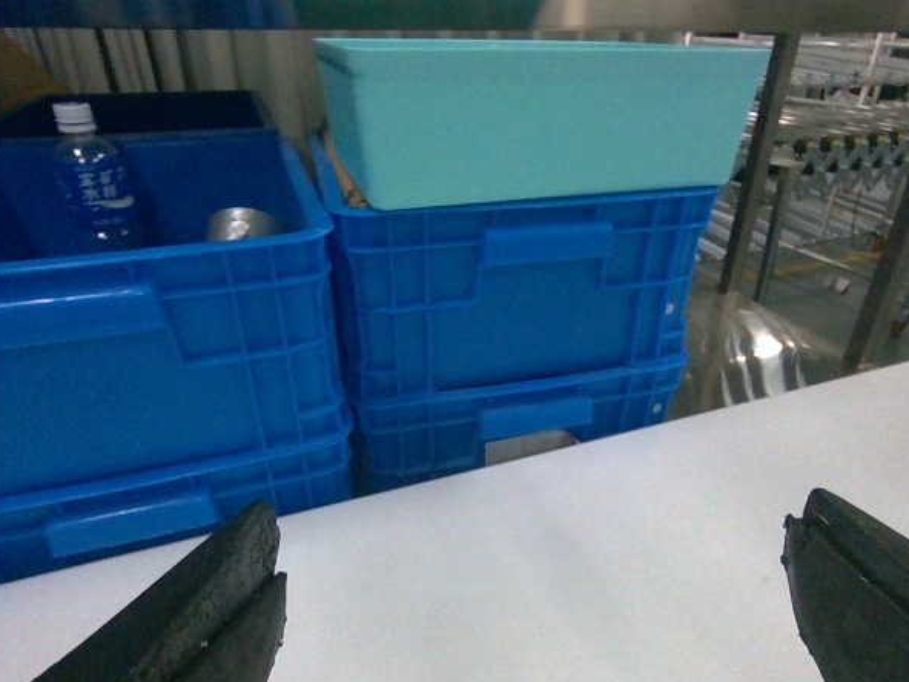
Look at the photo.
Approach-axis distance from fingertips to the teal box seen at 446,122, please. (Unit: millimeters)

Around 366 millimeters

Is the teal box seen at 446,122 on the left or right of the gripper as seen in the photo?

Left

